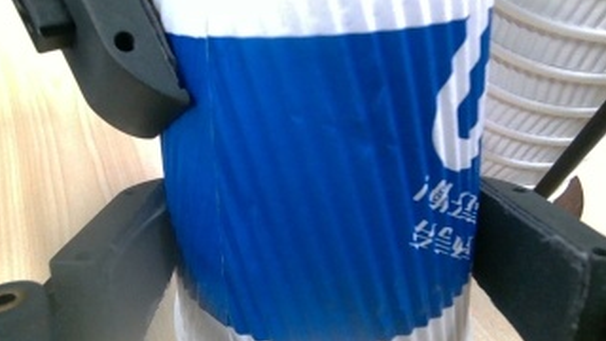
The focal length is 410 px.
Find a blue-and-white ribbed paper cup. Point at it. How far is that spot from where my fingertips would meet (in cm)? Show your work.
Where the fingertips would meet: at (315, 201), depth ~ 11.2 cm
Blue-and-white ribbed paper cup: at (330, 40), depth ~ 5.3 cm
Forward = object depth - fingertip depth = 5.3 - 11.2 = -5.9 cm
Right of the fingertips ~ -0.3 cm
Down from the fingertips ~ -2.4 cm
Total distance = sqrt(forward**2 + right**2 + down**2) = sqrt((-5.9)**2 + (-0.3)**2 + (-2.4)**2) = 6.4 cm
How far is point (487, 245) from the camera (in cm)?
8.7
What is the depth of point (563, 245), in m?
0.07
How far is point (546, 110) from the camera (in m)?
0.15
